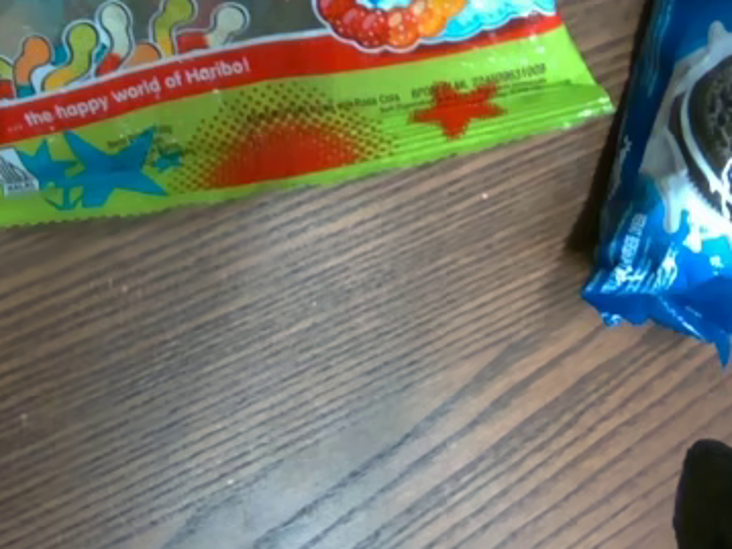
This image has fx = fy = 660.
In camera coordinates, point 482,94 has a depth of 6 inches.
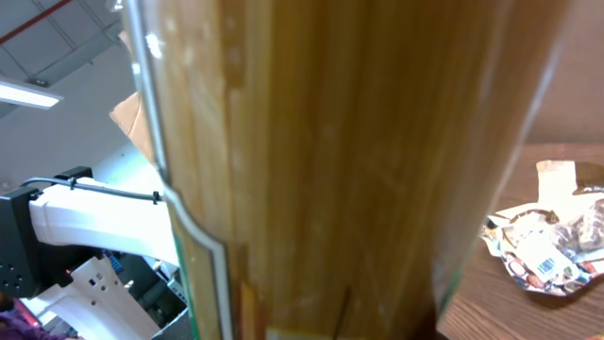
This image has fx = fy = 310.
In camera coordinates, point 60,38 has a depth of 81 inches.
